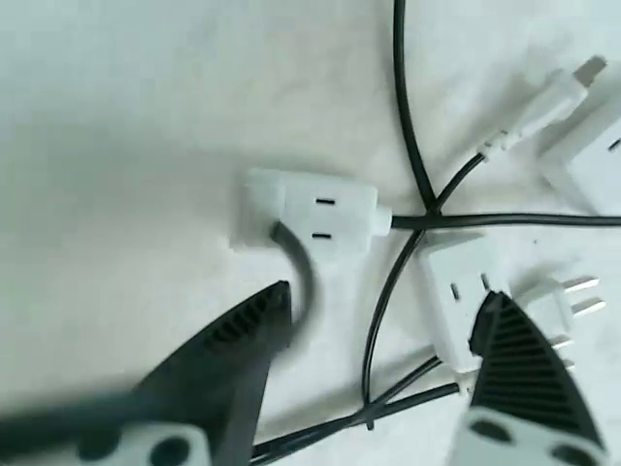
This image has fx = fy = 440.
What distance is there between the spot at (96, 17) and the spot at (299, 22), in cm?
roughly 6.6 cm
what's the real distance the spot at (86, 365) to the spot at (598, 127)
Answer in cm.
roughly 21.2 cm
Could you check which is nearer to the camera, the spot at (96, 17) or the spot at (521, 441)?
the spot at (521, 441)
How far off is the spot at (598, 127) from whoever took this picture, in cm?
roughly 16.8 cm
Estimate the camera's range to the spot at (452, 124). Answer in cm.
roughly 16.9 cm
